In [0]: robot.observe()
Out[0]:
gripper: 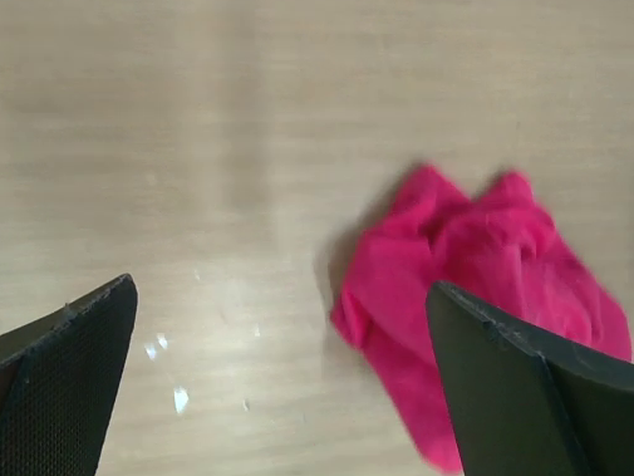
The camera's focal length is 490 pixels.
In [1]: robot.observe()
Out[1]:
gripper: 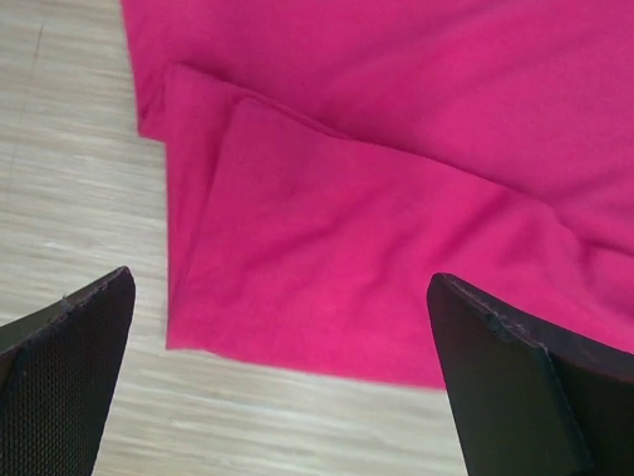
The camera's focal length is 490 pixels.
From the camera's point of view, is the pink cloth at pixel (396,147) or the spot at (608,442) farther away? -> Of the spot at (608,442) and the pink cloth at pixel (396,147), the one sitting further away is the pink cloth at pixel (396,147).
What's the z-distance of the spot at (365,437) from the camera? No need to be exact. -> Looking through the camera, the spot at (365,437) is about 30 cm away.
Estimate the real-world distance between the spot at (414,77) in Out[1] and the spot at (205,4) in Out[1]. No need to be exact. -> Going straight from the spot at (414,77) in Out[1] to the spot at (205,4) in Out[1] covers 11 cm.
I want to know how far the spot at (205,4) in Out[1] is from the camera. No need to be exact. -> The distance from the camera to the spot at (205,4) in Out[1] is 24 cm.
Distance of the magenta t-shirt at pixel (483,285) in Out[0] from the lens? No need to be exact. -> The range from the camera to the magenta t-shirt at pixel (483,285) in Out[0] is 31 cm.
